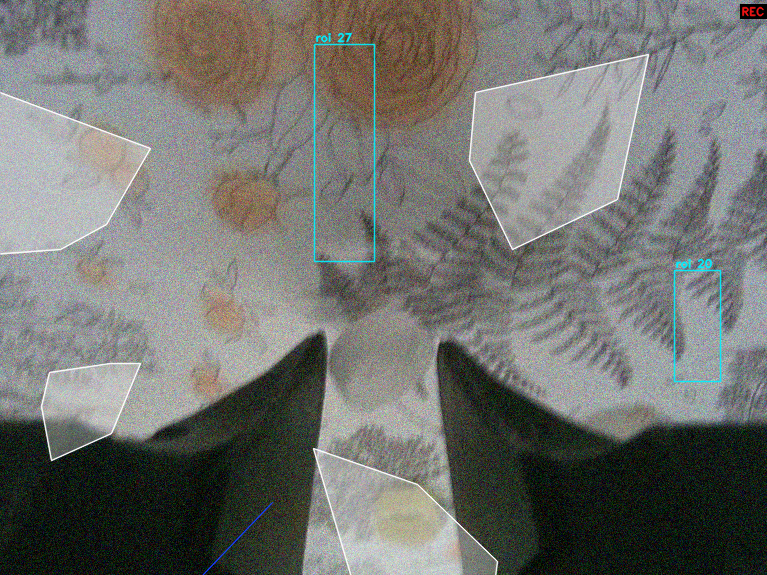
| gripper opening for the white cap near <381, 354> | 0.04 m |
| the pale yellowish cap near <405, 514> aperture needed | 0.03 m |
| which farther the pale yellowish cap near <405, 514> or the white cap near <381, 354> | the pale yellowish cap |
